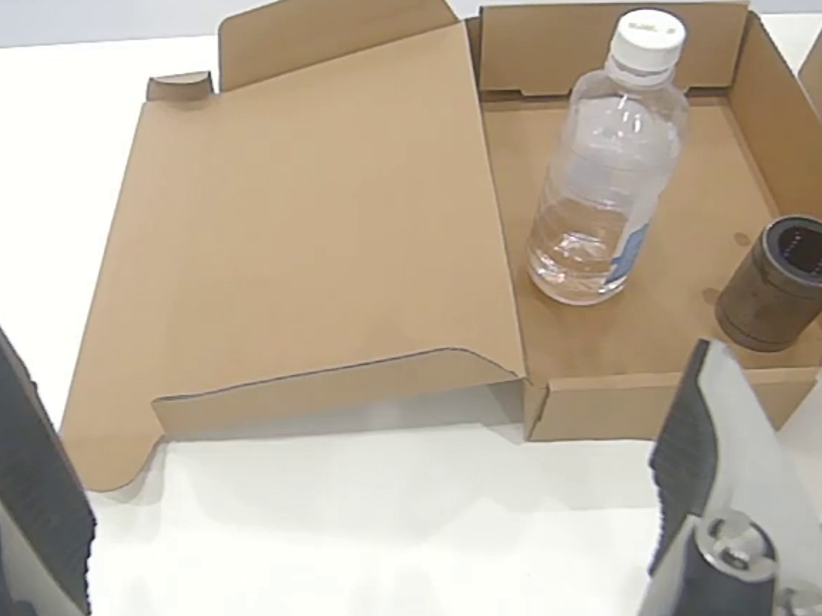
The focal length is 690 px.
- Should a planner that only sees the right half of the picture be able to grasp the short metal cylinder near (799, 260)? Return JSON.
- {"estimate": "yes"}
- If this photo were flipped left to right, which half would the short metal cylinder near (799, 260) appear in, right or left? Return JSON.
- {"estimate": "left"}
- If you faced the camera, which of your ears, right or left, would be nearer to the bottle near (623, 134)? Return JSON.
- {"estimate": "left"}
